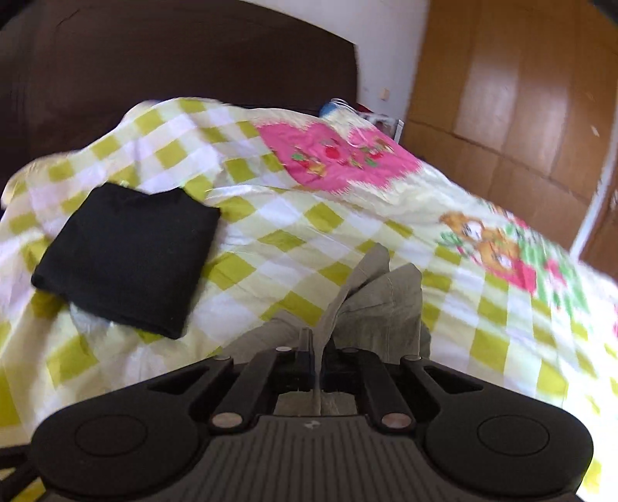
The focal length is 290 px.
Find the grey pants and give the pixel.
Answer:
(382, 305)

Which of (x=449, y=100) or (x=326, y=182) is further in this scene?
(x=449, y=100)

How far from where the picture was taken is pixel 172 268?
299mm

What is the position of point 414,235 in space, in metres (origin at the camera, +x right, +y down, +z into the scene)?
(0.204, -0.066, 0.543)

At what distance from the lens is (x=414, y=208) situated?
74.2 cm

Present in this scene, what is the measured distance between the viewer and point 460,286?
430mm

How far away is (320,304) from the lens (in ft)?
1.078

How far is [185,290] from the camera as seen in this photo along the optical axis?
0.973ft

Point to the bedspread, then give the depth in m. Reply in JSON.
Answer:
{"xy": [290, 239], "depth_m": 0.438}

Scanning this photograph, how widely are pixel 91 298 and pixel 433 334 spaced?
1.256 ft

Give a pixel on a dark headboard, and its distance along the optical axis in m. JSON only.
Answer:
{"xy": [174, 58], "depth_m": 0.591}

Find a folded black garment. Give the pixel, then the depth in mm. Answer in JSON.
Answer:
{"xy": [128, 255], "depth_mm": 288}

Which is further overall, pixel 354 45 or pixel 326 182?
pixel 354 45

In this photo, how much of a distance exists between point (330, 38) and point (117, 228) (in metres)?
1.280

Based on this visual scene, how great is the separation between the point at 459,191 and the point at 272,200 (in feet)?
2.855

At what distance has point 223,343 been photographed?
0.264 metres

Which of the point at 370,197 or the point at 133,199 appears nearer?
the point at 133,199

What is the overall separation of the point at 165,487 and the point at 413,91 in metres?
2.564

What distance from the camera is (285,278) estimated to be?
355 millimetres

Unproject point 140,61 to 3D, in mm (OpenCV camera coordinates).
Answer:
(-459, -556, 521)

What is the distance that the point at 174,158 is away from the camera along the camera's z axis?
50.4 centimetres
